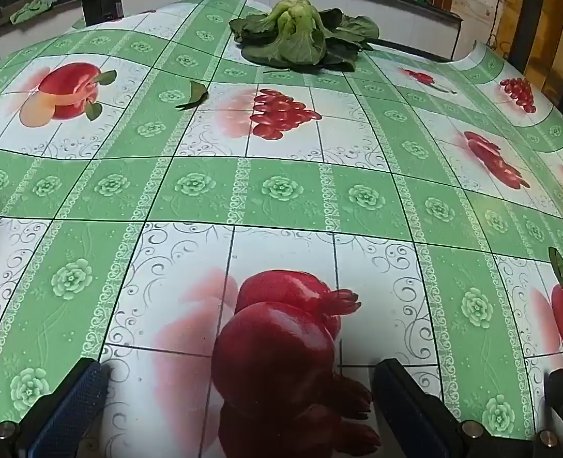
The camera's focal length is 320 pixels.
Are the camera and pixel 187,82 separated by more than 10 centimetres? (yes/no) Yes.
Are the camera and pixel 256,385 separated by more than 20 centimetres? (yes/no) No.
Are the camera and pixel 458,333 separated by more than 20 centimetres? (yes/no) No.
Are the camera and pixel 306,373 separated by more than 20 centimetres? (yes/no) No.
Are the camera and pixel 267,420 separated by more than 6 centimetres? (yes/no) Yes.
